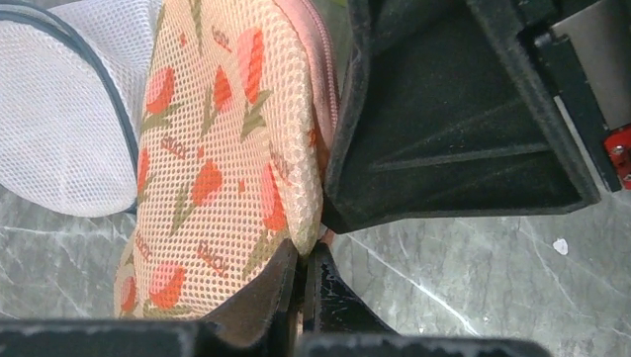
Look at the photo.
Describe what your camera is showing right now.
Dark gripper fingers are pinching the edge of a cream mesh pouch printed with red-orange flowers, with a white mesh item to its left and a black case-like object to its right, above a grey marbled surface.
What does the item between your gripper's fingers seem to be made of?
It seems to be made of a woven mesh fabric.
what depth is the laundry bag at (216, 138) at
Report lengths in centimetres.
19.4
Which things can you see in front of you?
I can see a zippered mesh pouch with a red-orange floral print, a white mesh item with grey-blue edging, an open black case-like object, and a grey marbled surface.
